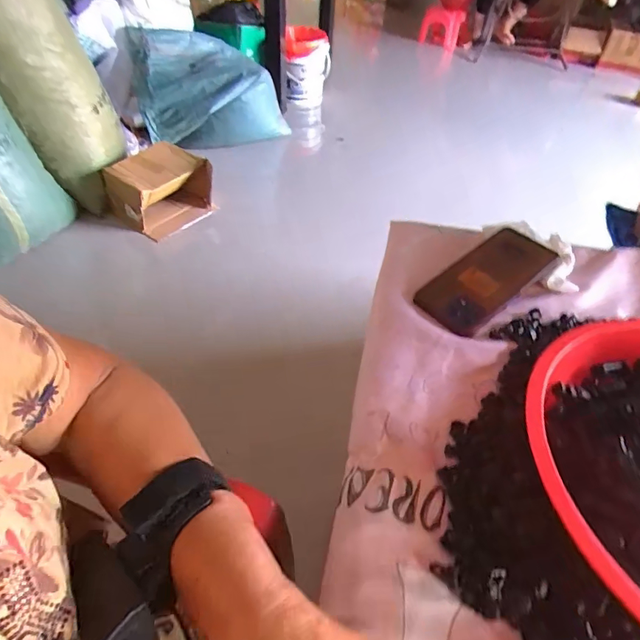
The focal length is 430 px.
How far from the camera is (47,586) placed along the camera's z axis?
0.194m

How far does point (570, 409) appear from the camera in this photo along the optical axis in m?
0.303

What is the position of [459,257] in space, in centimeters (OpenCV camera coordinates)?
(15.6, -7.0, 47.9)

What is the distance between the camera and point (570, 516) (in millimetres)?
233

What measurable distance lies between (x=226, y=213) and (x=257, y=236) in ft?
0.683

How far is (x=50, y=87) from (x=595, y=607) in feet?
4.404

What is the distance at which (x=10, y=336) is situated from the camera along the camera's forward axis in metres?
0.224

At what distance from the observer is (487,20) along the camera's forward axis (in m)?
1.754

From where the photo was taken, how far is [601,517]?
245 mm

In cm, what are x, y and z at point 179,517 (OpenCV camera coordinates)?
(-7.3, 10.3, 22.3)

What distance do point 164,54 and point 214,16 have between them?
0.229 metres

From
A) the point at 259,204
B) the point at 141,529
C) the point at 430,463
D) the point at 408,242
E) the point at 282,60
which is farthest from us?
the point at 259,204

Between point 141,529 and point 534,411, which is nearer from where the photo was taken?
point 141,529

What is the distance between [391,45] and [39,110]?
1.246m

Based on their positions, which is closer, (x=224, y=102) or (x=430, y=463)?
(x=430, y=463)

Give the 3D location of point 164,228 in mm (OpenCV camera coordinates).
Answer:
(-432, -254, 1188)

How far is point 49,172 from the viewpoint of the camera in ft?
3.838

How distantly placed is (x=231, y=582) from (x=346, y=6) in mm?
1959

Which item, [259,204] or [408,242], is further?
[259,204]

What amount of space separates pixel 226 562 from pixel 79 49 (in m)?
1.380

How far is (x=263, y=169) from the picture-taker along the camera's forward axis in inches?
57.39

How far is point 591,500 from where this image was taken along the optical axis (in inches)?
9.95

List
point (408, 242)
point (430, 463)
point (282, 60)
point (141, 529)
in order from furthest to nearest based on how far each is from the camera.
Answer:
point (282, 60) → point (408, 242) → point (430, 463) → point (141, 529)
